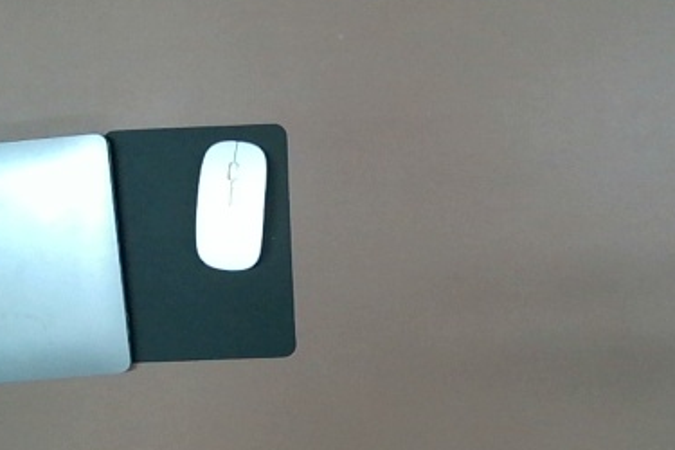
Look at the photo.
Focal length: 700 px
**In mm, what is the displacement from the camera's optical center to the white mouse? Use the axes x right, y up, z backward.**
(-108, 30, -612)

